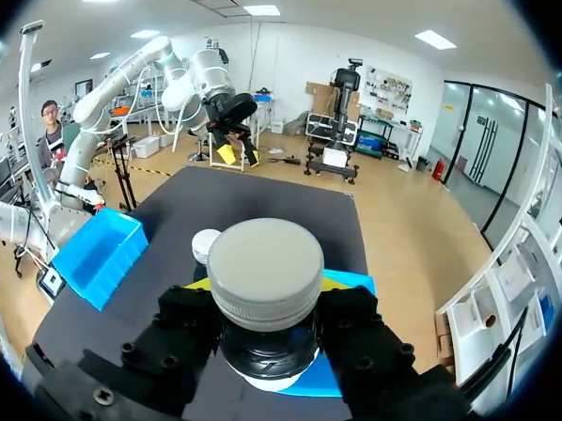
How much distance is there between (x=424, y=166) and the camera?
3259mm

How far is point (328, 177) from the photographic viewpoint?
8.219ft

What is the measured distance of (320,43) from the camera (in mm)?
2851

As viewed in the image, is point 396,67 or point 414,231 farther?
point 396,67

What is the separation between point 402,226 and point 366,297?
2.187m

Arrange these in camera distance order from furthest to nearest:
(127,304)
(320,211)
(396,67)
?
(396,67)
(320,211)
(127,304)

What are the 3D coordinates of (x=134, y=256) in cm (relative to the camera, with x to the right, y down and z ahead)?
(-32.9, 10.8, 35.4)

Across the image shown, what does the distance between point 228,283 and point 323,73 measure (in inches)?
169.09

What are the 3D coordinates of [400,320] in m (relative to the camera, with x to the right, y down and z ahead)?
(0.822, 0.767, 1.025)

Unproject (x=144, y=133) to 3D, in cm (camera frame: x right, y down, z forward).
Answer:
(-271.5, -149.7, 304.8)

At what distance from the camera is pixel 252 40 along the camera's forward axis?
298.7 centimetres

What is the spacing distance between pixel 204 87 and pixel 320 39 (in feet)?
13.218

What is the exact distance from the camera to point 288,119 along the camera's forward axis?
12.878ft

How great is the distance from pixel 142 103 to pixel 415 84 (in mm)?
5291

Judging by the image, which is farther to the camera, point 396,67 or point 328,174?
point 396,67

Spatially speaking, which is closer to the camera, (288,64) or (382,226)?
(382,226)

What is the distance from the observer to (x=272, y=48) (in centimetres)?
305.5

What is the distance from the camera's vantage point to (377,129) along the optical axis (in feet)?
11.500

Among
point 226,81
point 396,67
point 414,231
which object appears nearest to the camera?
point 226,81

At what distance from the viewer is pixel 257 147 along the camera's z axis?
115.68 inches

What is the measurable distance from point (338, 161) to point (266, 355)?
8.244 feet

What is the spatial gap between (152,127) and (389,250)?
4714mm

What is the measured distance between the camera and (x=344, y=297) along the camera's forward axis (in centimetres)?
7.6
